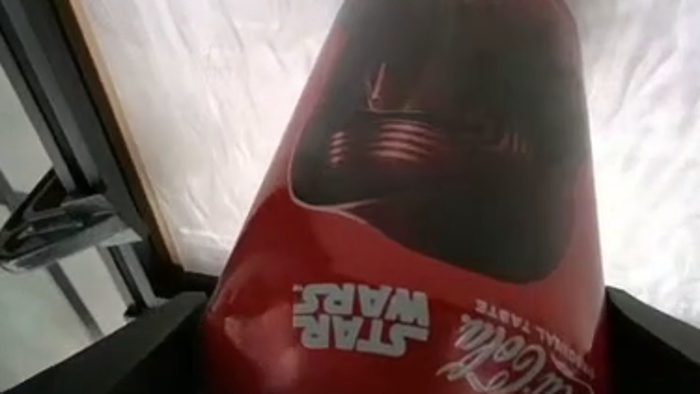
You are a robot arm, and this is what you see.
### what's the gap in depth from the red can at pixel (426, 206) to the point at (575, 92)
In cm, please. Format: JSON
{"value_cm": 3.3}

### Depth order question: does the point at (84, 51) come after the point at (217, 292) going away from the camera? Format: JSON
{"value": true}

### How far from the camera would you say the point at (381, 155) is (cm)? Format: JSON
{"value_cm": 9.3}

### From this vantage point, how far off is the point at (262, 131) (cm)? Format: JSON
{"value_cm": 21.0}

